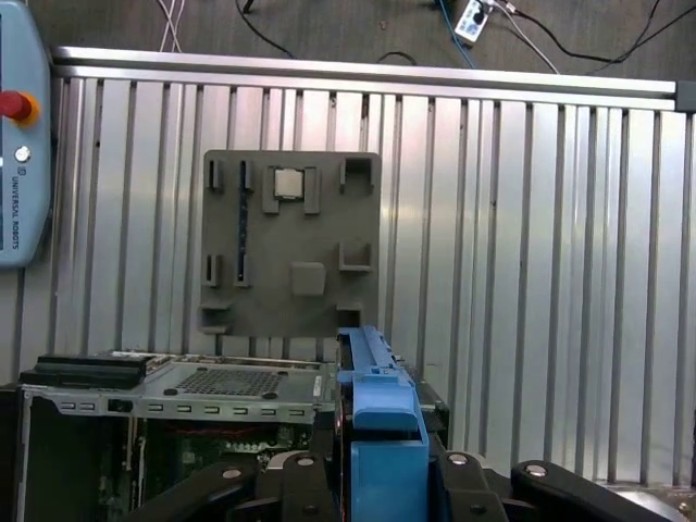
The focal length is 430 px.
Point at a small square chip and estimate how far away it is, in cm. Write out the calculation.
Position in the image: (288, 183)
Edges: (288, 169), (288, 199)
Size in pixels = 199 − 169 = 30 px
Physical size ≈ 3.5 cm
Depth = focal length × physical size / size in pixels = 430 × 3.5 / 30 = 50.2 cm
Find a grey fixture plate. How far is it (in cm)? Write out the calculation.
Position in the image: (291, 246)
Edges: (286, 341), (290, 151)
Size in pixels = √((290 − 286)² + (341 − 151)²) = 190 px
Physical size ≈ 22.2 cm
Depth = focal length × physical size / size in pixels = 430 × 22.2 / 190 = 50.2 cm
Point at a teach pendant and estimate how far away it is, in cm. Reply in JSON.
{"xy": [17, 141], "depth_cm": 47.3}
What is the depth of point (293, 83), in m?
0.519
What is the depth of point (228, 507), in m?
0.102
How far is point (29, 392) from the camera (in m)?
0.339
